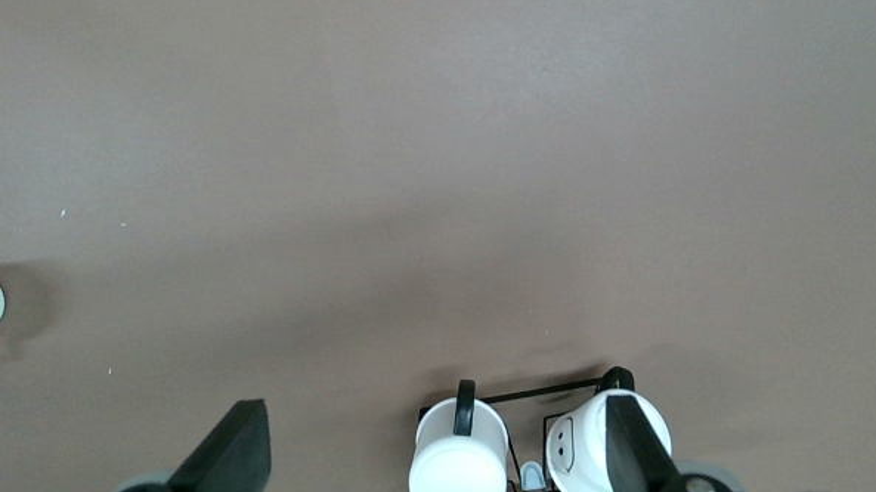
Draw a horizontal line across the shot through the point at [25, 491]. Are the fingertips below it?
no
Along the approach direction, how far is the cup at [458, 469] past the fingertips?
32 centimetres
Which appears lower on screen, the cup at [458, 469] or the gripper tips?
the cup at [458, 469]
